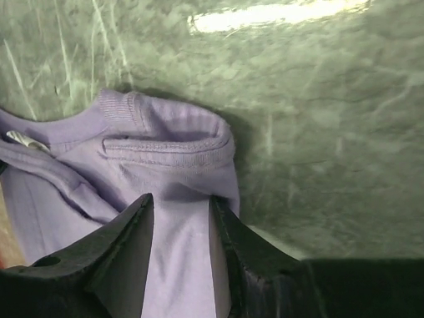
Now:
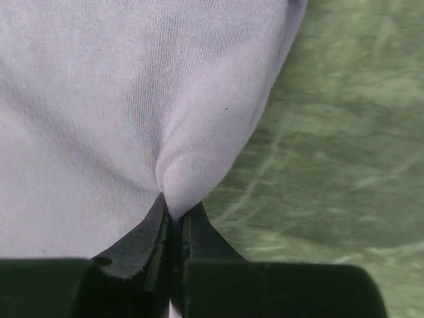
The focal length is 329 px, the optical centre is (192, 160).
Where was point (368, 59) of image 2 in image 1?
[286, 209]
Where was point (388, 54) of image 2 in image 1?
[299, 207]
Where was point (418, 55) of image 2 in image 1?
[322, 211]
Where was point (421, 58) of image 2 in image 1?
[325, 213]
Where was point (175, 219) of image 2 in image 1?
on the gripper
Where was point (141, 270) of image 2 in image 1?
on the gripper
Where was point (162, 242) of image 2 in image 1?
on the gripper
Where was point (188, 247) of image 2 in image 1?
on the gripper
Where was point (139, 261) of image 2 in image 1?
on the gripper
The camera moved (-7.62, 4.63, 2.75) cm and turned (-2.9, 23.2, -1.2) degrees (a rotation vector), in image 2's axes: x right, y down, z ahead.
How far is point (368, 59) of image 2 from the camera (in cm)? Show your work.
In image 1: (286, 209)
Lens distortion: small
Corrected for the turn = (286, 209) rotated by (2.9, -23.2, 1.2) degrees = (149, 191)
Disparity in x = 149 - 368 = -219 px
Pixels from centre = 149 - 192 = -43 px
Depth = (focal length · move right - pixels from centre · move ahead) / disparity = (329 · (-7.62) - (-43) · 2.75) / (-219) = (-2506.98 - (-118.25)) / (-219) = -2388.73 / (-219) = 10.9 cm
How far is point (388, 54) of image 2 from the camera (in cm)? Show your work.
In image 1: (299, 207)
Lens distortion: small
Corrected for the turn = (299, 207) rotated by (2.9, -23.2, 1.2) degrees = (161, 189)
Disparity in x = 161 - 388 = -227 px
Pixels from centre = 161 - 192 = -31 px
Depth = (focal length · move right - pixels from centre · move ahead) / disparity = (329 · (-7.62) - (-31) · 2.75) / (-227) = (-2506.98 - (-85.25)) / (-227) = -2421.73 / (-227) = 10.7 cm
